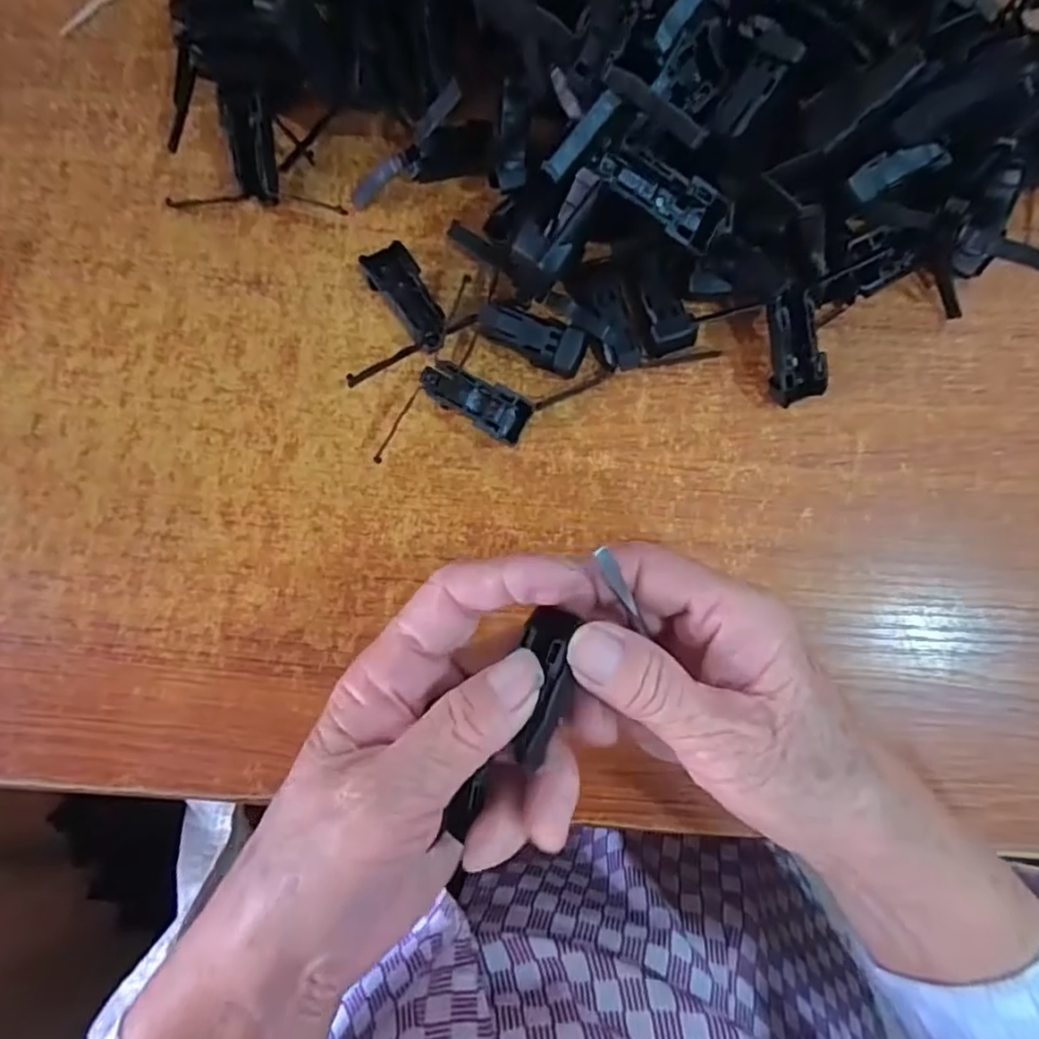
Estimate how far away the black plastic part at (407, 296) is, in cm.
28.9
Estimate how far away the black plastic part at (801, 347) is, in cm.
27.7
